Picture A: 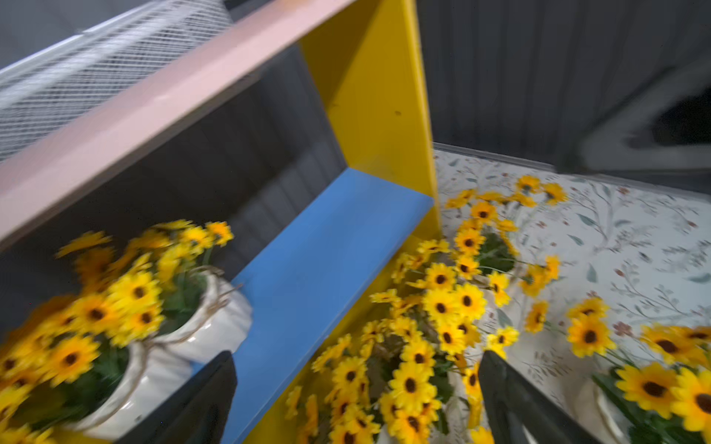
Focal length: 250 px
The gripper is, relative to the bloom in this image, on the left.
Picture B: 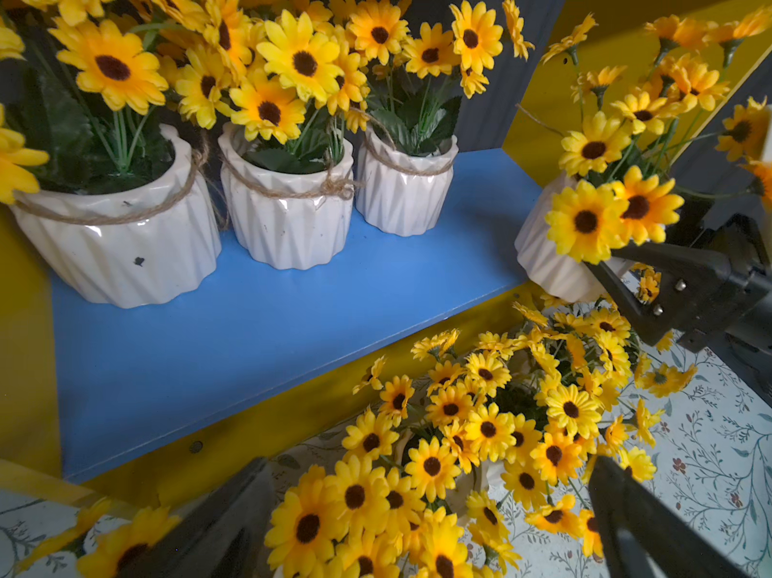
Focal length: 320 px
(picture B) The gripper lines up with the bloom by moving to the right.
